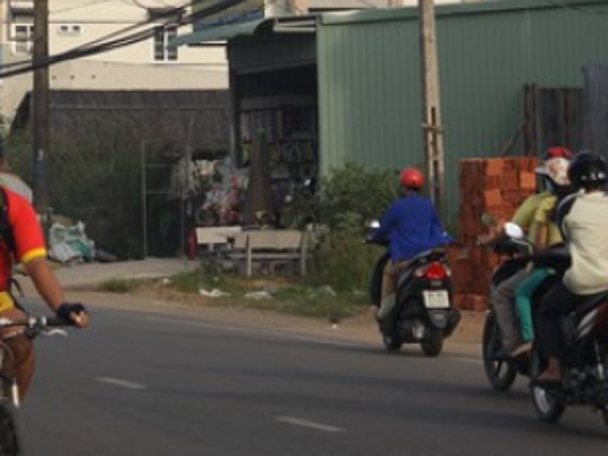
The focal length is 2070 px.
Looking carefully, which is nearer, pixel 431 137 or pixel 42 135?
pixel 431 137

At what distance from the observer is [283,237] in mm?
32418

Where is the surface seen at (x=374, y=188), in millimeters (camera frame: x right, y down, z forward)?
(1087, -616, 32387)

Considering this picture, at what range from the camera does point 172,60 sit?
66.7 m

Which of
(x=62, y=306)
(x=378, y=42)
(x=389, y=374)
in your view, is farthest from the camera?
(x=378, y=42)

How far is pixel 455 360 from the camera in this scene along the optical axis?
19.2 m

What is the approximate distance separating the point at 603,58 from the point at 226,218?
34.4ft

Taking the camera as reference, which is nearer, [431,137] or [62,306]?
[62,306]

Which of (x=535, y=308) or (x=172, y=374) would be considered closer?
(x=535, y=308)

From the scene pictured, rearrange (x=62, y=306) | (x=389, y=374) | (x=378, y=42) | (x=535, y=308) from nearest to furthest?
(x=62, y=306) < (x=535, y=308) < (x=389, y=374) < (x=378, y=42)

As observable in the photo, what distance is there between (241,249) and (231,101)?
10266 millimetres

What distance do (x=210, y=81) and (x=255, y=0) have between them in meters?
3.13

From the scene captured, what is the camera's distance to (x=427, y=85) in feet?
90.1

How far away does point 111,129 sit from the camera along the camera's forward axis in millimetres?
44331

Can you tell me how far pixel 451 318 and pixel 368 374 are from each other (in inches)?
68.2

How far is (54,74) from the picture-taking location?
61.2 meters

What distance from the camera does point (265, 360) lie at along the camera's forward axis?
1918 cm

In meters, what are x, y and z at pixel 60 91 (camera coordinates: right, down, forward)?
(-6.64, -3.71, 56.12)

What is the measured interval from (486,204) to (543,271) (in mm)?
11668

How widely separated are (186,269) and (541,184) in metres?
19.1

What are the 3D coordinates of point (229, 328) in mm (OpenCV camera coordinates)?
(-851, 1155, 23866)

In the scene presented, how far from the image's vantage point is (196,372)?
18.0 metres

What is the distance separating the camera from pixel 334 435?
44.3 ft
